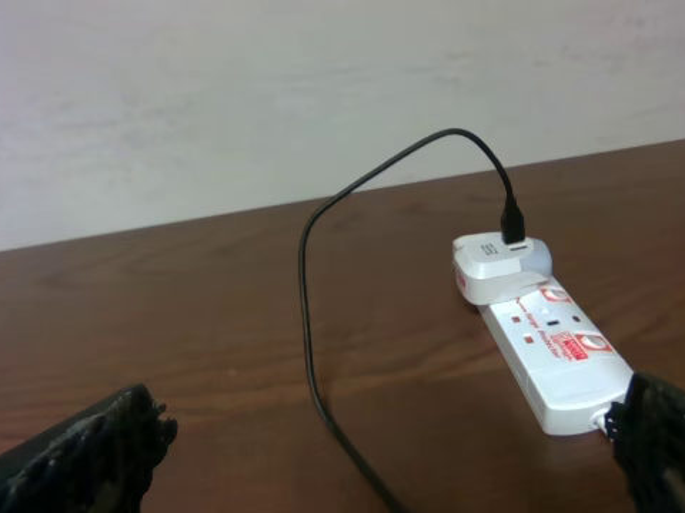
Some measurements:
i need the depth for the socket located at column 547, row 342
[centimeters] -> About 29.4 centimeters
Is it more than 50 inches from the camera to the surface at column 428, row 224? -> No
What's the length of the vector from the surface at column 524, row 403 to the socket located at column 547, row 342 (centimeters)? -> About 4.3 centimeters
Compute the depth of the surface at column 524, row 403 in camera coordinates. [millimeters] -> About 283 millimeters
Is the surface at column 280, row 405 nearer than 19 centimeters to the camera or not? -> No
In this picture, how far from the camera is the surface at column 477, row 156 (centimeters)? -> About 60.7 centimeters
